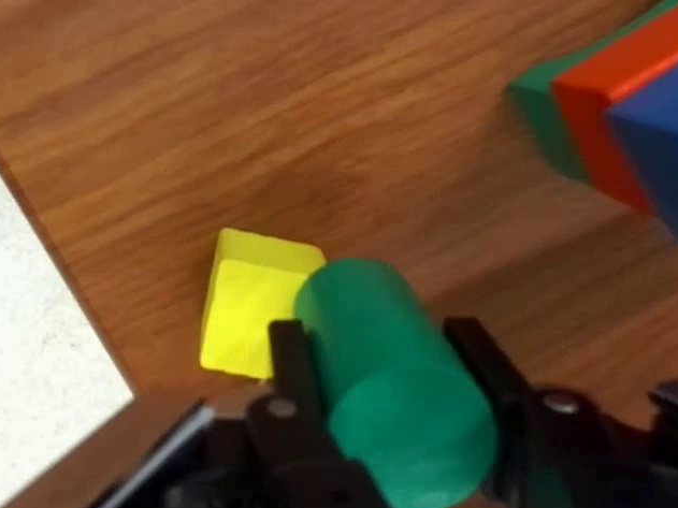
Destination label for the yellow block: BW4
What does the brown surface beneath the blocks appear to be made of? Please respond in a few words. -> Wood or wood-effect laminate
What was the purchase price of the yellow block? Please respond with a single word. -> Unknown
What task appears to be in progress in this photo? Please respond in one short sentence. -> A gripper appears to be handling a green cylinder, either picking it up or placing it.
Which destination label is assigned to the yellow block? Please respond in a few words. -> Label BW4
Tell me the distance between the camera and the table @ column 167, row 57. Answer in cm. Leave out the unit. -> 19.3
